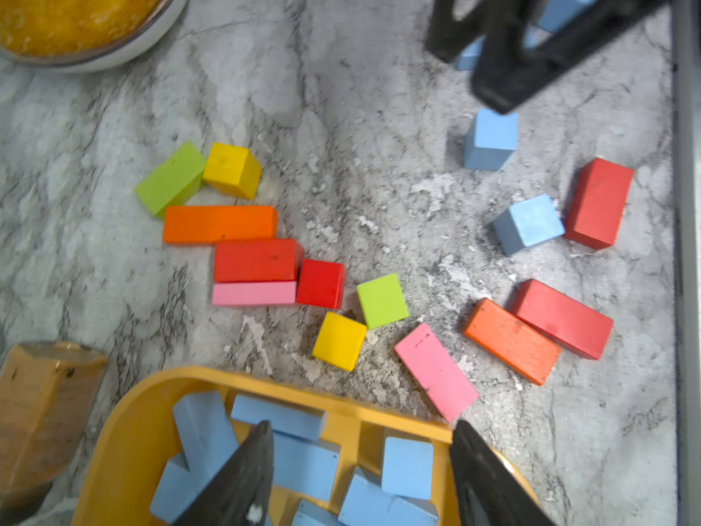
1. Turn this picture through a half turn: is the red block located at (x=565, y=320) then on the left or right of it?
left
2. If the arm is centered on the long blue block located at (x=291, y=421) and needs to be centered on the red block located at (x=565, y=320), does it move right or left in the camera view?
right
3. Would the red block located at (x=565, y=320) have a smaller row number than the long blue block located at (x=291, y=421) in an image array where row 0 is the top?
yes
